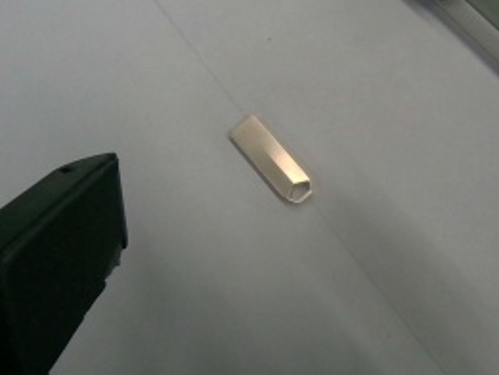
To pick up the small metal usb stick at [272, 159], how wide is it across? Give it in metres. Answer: 0.014 metres
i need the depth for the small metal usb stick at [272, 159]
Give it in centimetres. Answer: 15.6 centimetres
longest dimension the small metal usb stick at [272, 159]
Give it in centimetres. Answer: 3.9 centimetres
